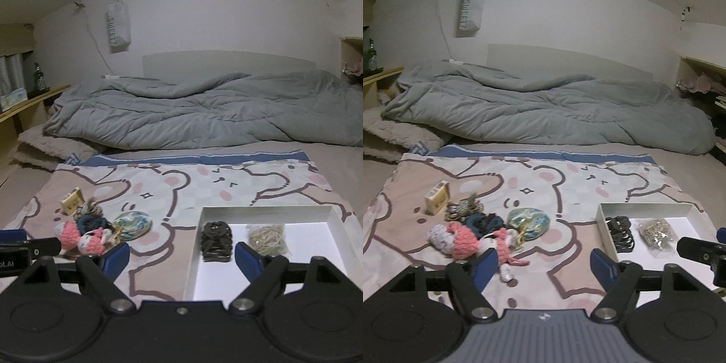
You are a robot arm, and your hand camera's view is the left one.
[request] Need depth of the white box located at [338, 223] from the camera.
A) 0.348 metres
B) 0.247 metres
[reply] A) 0.348 metres
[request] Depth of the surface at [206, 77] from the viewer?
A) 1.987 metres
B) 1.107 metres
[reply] B) 1.107 metres
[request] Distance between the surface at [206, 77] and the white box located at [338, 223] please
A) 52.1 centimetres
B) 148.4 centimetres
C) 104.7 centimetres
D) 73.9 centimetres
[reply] C) 104.7 centimetres
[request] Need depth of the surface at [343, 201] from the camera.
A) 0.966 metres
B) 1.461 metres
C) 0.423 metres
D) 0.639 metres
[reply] C) 0.423 metres
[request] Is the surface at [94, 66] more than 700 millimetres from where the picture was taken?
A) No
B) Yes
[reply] B) Yes
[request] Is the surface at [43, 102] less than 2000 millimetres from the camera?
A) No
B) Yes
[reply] B) Yes
